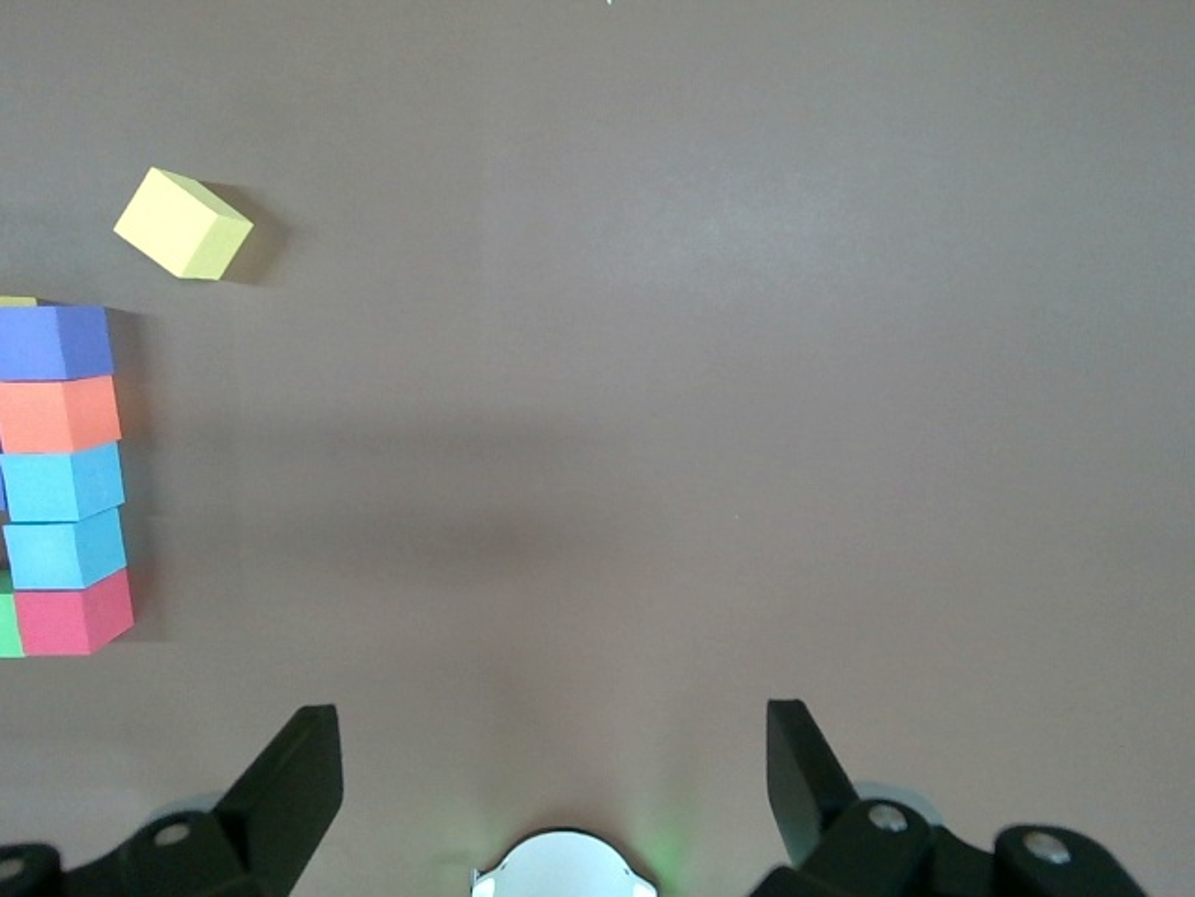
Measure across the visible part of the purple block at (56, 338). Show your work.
True span ≈ 5.9 cm
Edge pixels: (56, 307), (56, 380)
Span in the image = 380 − 307 = 73 px
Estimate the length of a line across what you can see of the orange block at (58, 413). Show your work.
True span ≈ 5.8 cm
Edge pixels: (56, 381), (61, 450)
Span in the image = √((61 − 56)² + (450 − 381)²) = 69 px
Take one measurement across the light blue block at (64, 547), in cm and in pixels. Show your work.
True span ≈ 5.6 cm
Edge pixels: (61, 524), (70, 587)
Span in the image = √((70 − 61)² + (587 − 524)²) = 64 px
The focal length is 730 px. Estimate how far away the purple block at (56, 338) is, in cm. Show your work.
Depth = focal length × true span / span in the image = 730 × 5.9 / 73 = 59.0 cm
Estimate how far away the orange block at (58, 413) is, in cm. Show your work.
Depth = focal length × true span / span in the image = 730 × 5.8 / 69 = 61.4 cm
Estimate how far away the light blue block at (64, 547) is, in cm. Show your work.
Depth = focal length × true span / span in the image = 730 × 5.6 / 64 = 63.9 cm
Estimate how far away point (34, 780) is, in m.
0.729
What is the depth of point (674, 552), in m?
0.676
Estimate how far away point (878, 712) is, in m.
0.705
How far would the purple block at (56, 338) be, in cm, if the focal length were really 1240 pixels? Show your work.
Depth = focal length × true span / span in the image = 1240 × 5.9 / 73 = 100.2 cm
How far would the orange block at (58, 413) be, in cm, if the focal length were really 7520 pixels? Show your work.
Depth = focal length × true span / span in the image = 7520 × 5.8 / 69 = 632.1 cm
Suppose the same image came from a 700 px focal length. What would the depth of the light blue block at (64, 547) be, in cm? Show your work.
Depth = focal length × true span / span in the image = 700 × 5.6 / 64 = 61.2 cm
